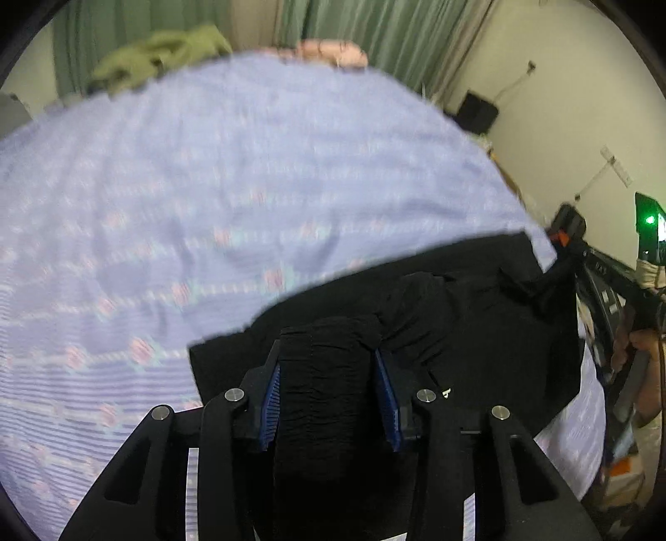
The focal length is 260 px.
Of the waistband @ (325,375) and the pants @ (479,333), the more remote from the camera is the pants.
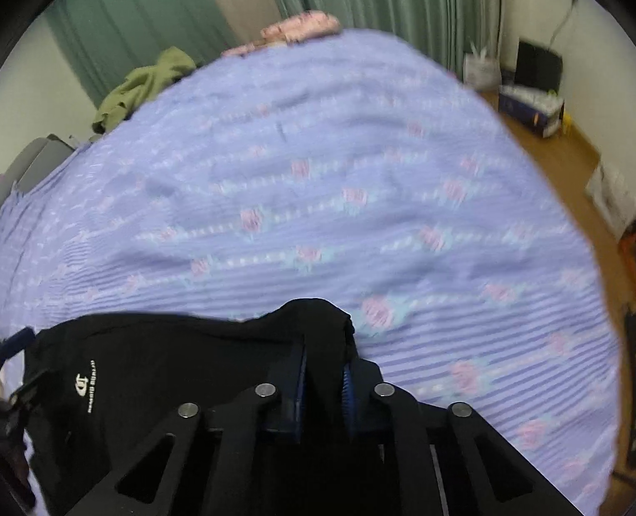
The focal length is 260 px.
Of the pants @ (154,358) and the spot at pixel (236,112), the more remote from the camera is the spot at pixel (236,112).
